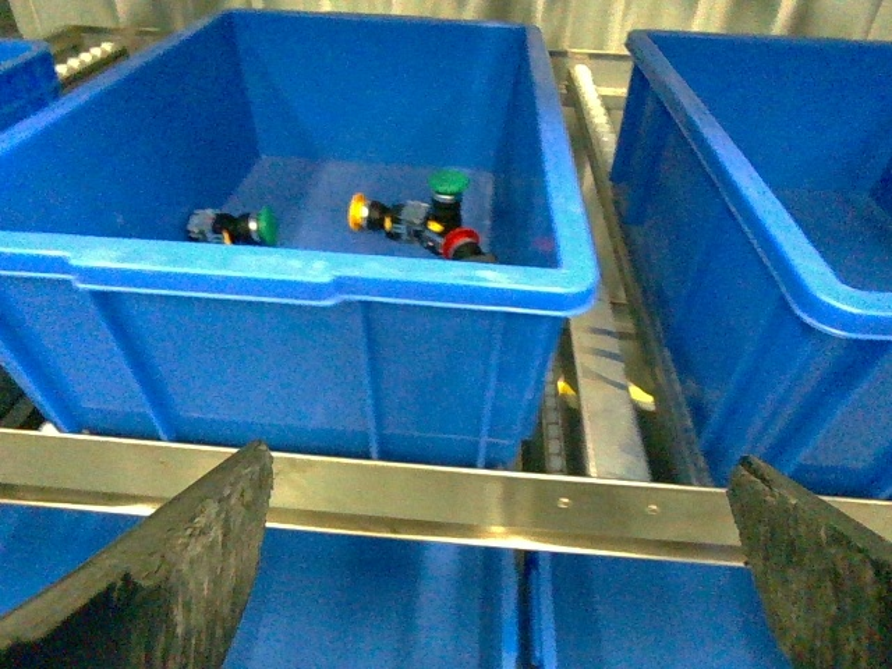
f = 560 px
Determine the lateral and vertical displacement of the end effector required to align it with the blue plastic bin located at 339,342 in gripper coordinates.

66 mm to the left, 81 mm down

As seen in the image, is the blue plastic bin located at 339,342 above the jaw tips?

yes

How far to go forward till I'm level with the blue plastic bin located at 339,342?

approx. 180 mm

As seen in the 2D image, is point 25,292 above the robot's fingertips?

yes

